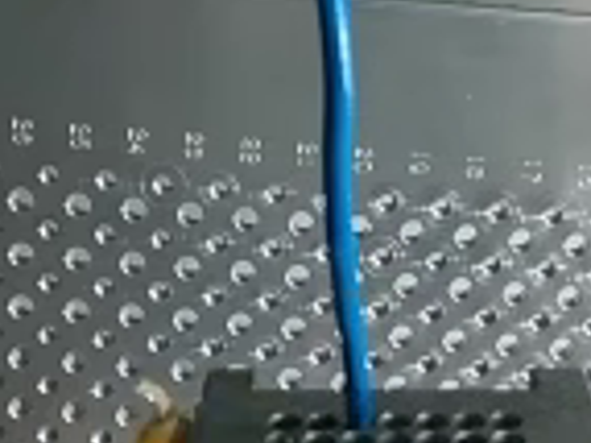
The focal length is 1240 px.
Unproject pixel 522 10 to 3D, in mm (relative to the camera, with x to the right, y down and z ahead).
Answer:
(78, -72, 426)

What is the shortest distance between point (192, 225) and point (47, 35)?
81 mm

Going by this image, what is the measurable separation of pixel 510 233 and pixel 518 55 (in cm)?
6.3

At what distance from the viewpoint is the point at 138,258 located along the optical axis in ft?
1.494

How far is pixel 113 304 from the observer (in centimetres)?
45.9

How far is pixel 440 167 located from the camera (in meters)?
0.440

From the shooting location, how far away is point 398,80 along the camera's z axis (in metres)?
0.433

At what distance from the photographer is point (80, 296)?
1.505ft

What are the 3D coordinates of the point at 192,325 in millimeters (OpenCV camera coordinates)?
(-38, 38, 460)

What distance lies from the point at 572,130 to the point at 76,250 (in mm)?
183

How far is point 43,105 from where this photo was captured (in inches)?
17.40

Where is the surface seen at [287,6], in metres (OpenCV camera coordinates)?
(-0.003, -0.073, 0.429)

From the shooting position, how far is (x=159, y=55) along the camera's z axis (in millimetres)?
435

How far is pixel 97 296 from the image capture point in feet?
1.504

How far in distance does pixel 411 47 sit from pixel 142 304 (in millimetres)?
134

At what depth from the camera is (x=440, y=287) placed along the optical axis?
0.451 metres
